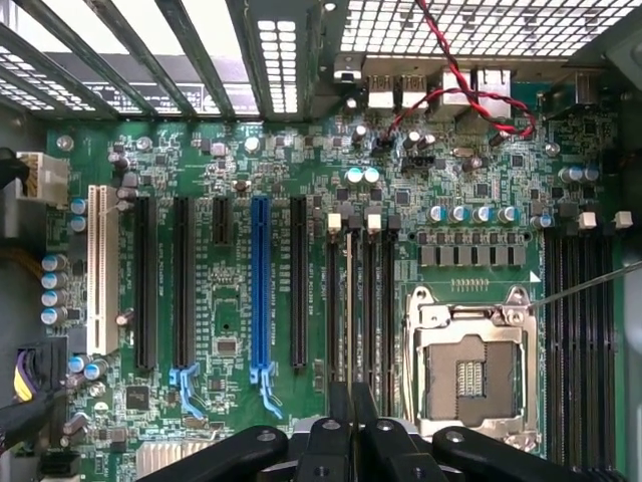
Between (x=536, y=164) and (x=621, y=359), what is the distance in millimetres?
123

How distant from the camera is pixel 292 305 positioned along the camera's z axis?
208 mm

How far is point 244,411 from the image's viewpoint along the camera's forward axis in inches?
8.42

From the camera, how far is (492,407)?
0.22 m

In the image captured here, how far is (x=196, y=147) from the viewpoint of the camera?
0.707 feet

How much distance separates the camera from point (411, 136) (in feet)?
0.69

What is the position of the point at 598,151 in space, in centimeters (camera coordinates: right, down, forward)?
(16.2, -5.5, 22.7)

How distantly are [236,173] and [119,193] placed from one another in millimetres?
61

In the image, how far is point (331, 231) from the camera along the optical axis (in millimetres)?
204

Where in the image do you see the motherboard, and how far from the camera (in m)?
(226, 312), 0.215 m

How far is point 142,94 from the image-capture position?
18.8 centimetres

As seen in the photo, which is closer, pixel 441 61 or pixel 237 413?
pixel 441 61

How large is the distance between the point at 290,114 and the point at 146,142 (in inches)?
3.13

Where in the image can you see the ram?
[349, 303]

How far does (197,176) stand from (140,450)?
0.15 metres

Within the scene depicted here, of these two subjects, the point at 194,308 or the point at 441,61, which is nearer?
the point at 441,61

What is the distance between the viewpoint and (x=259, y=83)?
0.17 meters

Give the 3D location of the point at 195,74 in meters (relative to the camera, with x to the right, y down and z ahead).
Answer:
(-0.059, -0.080, 0.185)

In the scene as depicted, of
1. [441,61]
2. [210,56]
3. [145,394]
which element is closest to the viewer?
[210,56]
